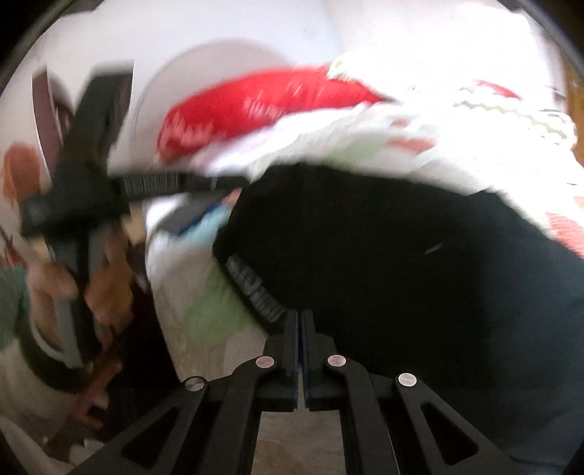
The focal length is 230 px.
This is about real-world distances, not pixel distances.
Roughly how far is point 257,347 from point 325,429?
2.90 inches

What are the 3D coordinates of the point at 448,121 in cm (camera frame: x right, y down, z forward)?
(34.6, -30.5, 34.2)

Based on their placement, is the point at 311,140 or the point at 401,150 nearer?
the point at 401,150

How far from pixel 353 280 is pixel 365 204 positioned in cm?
7.1

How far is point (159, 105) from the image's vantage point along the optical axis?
1.003m

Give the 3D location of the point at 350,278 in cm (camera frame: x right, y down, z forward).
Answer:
(3.7, 1.2, 14.0)

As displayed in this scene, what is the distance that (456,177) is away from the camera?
0.690ft

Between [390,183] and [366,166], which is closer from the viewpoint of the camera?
[390,183]

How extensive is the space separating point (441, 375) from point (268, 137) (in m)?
0.694

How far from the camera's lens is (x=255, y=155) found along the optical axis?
18.16 inches

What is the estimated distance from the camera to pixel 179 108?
0.662m

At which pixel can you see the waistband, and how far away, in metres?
(256, 289), 0.165 metres

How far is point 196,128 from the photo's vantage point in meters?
0.703

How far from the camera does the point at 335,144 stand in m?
0.382

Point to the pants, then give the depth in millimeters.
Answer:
[402,263], 137 millimeters

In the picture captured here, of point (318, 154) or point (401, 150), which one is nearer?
point (401, 150)

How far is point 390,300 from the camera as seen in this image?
0.125 metres

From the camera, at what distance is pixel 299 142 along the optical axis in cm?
44.9

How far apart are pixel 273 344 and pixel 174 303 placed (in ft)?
0.515
